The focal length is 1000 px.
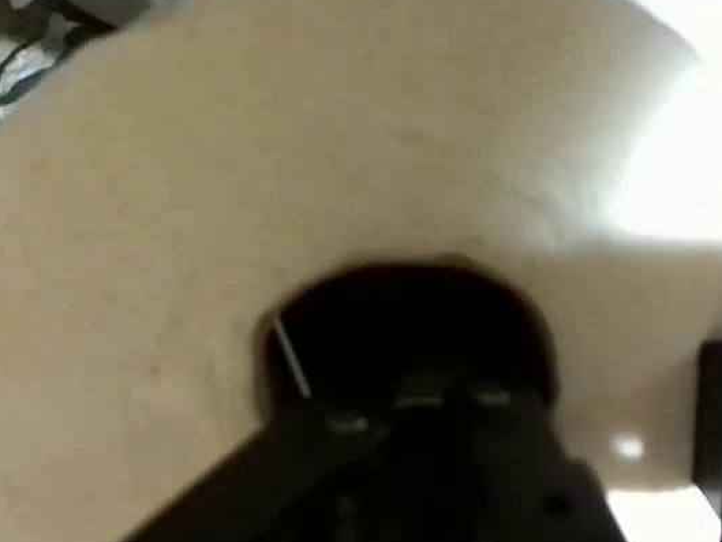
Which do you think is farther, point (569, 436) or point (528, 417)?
point (569, 436)

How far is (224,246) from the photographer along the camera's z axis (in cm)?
13.1

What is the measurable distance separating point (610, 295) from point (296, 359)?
0.04m

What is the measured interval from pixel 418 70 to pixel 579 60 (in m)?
0.02

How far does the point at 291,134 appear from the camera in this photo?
12.5 cm

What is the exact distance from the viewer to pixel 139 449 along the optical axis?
0.14 m

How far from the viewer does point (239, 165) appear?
12.7 centimetres

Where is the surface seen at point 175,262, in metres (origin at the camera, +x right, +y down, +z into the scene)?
(-0.024, -0.001, 0.132)

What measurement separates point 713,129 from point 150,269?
0.07 m

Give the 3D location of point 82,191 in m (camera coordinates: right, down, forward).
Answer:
(-0.035, -0.010, 0.128)

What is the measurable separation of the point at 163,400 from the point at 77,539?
0.088 ft

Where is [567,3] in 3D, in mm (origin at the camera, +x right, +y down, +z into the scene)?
(25, -32, 119)

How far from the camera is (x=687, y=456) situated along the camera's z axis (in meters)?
0.14

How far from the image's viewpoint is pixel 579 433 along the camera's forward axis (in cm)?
14.2

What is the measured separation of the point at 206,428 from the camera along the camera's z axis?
0.465 ft

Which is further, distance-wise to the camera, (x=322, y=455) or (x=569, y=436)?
(x=569, y=436)

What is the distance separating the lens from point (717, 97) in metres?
0.13

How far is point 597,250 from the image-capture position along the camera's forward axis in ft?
0.43

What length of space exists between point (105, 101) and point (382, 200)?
37 millimetres

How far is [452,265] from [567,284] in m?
0.02
